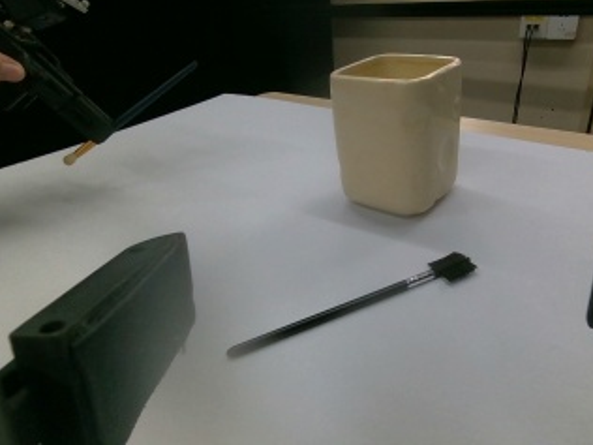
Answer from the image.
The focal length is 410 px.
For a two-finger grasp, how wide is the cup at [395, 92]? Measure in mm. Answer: 98mm
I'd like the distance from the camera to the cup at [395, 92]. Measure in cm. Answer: 27.3cm
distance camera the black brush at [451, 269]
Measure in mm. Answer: 270mm
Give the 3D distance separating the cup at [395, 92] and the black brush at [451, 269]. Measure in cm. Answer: 12.4cm
